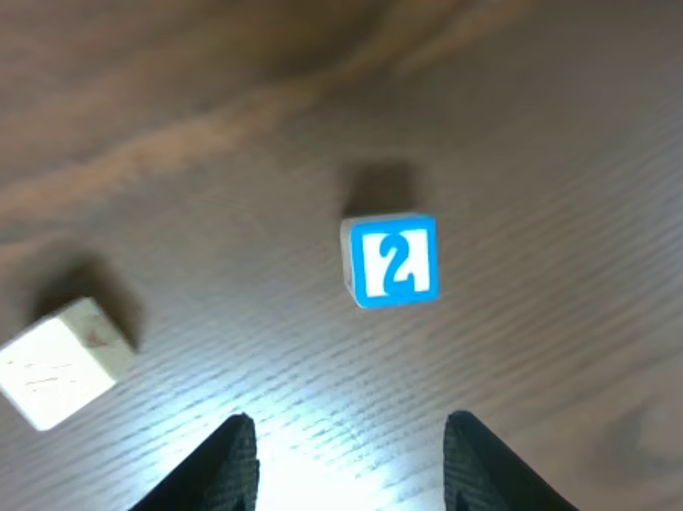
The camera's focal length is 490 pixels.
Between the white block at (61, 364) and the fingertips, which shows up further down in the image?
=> the fingertips
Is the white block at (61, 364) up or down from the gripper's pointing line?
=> down
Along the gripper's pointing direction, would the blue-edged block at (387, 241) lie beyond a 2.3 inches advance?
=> yes
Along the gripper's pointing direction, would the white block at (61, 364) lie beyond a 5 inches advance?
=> no
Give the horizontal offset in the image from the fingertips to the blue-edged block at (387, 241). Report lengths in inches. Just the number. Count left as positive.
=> -0.6
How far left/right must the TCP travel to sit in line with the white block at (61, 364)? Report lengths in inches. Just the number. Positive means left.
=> 3.7
